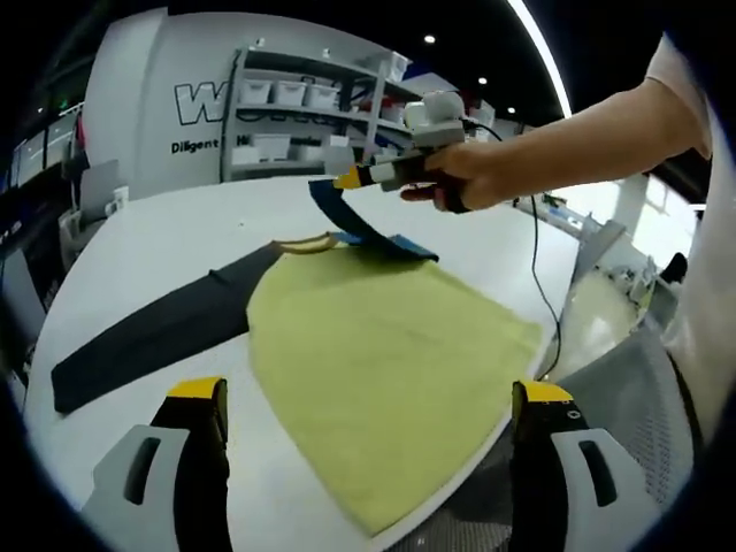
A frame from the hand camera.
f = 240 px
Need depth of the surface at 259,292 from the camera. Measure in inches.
11.9

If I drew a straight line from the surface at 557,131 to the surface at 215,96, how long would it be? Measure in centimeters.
281.3

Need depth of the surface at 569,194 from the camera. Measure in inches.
155.0

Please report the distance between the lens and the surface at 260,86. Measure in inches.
57.6

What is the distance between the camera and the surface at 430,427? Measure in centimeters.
18.3

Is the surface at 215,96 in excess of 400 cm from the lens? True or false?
false

